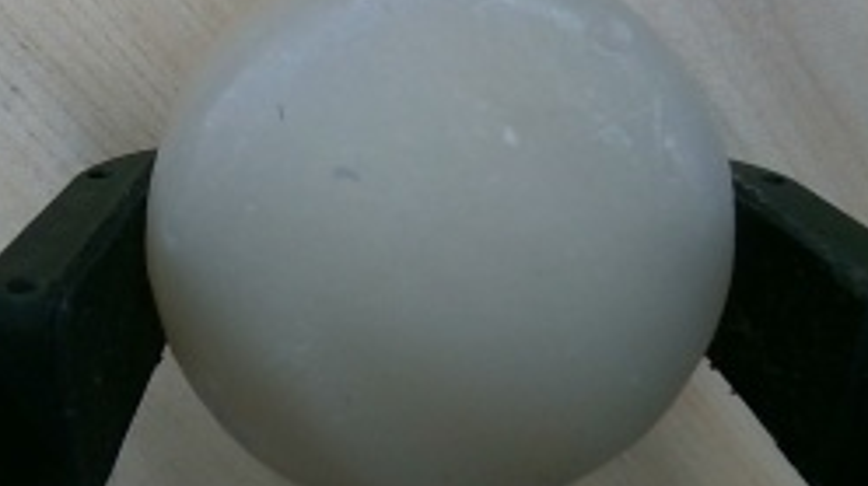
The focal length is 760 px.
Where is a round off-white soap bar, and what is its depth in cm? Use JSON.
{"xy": [439, 197], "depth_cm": 7.3}
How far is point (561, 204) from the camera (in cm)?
7.4
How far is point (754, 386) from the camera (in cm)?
8.3
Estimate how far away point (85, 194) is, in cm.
8.2
